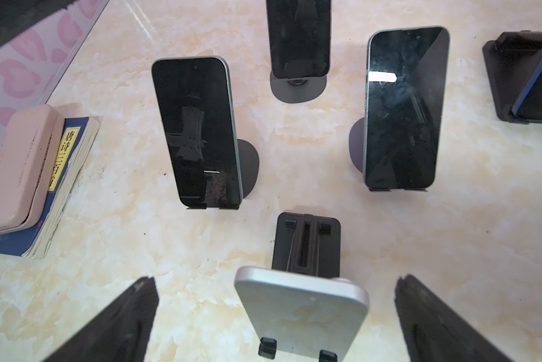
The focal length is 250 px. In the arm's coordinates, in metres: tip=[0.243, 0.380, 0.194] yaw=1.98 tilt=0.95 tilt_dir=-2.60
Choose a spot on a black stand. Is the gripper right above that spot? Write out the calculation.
Black stand: pixel (292, 90)
Where the gripper would land: (282, 289)
Offset right in the picture ~ -0.001 m
Offset up in the picture ~ 0.235 m
Picture right, in the arm's axes = (cos(yaw), sin(yaw)) = (cos(1.98), sin(1.98)) = (-0.398, 0.917)
Picture up, in the arm's axes = (-sin(yaw), cos(yaw)) = (-0.917, -0.398)
Move = offset right * picture right + offset up * picture up = -0.001 * (-0.398, 0.917) + 0.235 * (-0.917, -0.398) = (-0.215, -0.094) m
Goal = tip + move = (0.243, 0.380) + (-0.215, -0.094) = (0.028, 0.286) m
Distance to move = sqrt((-0.215)**2 + (-0.094)**2) = 0.235 m
Lined up (within 0.02 m)? 0.235 >= 0.02, so no
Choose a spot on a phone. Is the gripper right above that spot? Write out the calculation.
Phone: pixel (191, 80)
Where the gripper would land: (282, 289)
Offset right in the picture ~ -0.083 m
Offset up in the picture ~ 0.156 m
Picture right, in the arm's axes = (cos(yaw), sin(yaw)) = (cos(1.98), sin(1.98)) = (-0.398, 0.917)
Picture up, in the arm's axes = (-sin(yaw), cos(yaw)) = (-0.917, -0.398)
Move = offset right * picture right + offset up * picture up = -0.083 * (-0.398, 0.917) + 0.156 * (-0.917, -0.398) = (-0.110, -0.138) m
Goal = tip + move = (0.243, 0.380) + (-0.110, -0.138) = (0.133, 0.242) m
Distance to move = sqrt((-0.110)**2 + (-0.138)**2) = 0.176 m
Lined up (within 0.02 m)? 0.176 >= 0.02, so no
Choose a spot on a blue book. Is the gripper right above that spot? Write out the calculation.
Blue book: pixel (25, 243)
Where the gripper would land: (282, 289)
Offset right in the picture ~ -0.333 m
Offset up in the picture ~ 0.045 m
Picture right, in the arm's axes = (cos(yaw), sin(yaw)) = (cos(1.98), sin(1.98)) = (-0.398, 0.917)
Picture up, in the arm's axes = (-sin(yaw), cos(yaw)) = (-0.917, -0.398)
Move = offset right * picture right + offset up * picture up = -0.333 * (-0.398, 0.917) + 0.045 * (-0.917, -0.398) = (0.091, -0.323) m
Goal = tip + move = (0.243, 0.380) + (0.091, -0.323) = (0.334, 0.057) m
Distance to move = sqrt(0.091**2 + (-0.323)**2) = 0.336 m
Lined up (within 0.02 m)? 0.336 >= 0.02, so no
